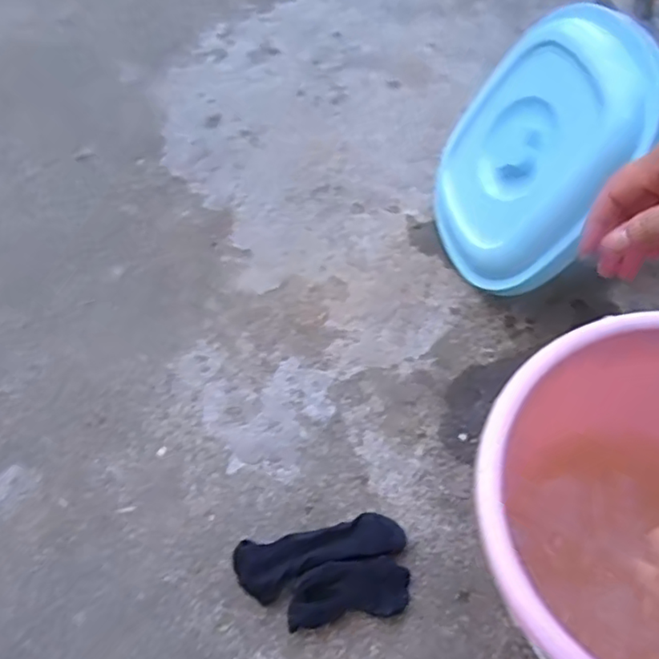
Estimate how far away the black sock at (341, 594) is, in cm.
69.3
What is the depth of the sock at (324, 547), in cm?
71.5
